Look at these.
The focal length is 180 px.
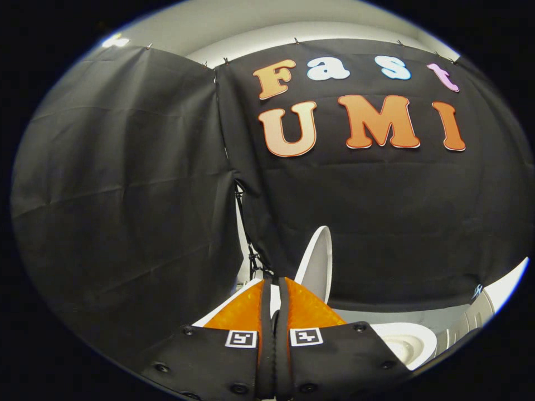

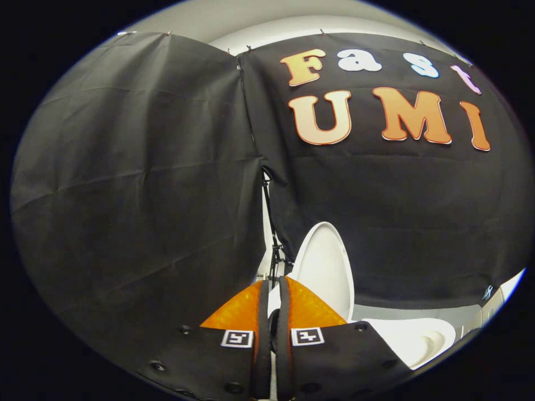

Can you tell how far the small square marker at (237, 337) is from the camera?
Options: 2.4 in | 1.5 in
2.4 in
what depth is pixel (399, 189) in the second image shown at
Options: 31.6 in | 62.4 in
31.6 in
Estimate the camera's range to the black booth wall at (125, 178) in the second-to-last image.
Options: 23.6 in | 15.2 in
23.6 in
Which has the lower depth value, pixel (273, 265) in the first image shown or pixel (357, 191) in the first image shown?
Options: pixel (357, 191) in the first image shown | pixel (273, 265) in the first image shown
pixel (357, 191) in the first image shown
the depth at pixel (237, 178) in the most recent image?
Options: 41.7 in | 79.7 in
41.7 in
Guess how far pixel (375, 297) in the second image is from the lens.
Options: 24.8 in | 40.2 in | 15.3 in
40.2 in
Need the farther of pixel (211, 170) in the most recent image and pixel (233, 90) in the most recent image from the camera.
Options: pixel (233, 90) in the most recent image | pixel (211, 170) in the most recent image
pixel (233, 90) in the most recent image
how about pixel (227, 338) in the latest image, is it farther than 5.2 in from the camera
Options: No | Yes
No
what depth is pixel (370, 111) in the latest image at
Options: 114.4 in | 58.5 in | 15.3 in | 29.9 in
29.9 in
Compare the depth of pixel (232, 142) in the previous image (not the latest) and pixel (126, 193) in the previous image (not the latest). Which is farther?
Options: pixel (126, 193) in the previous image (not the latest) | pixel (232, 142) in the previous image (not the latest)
pixel (232, 142) in the previous image (not the latest)
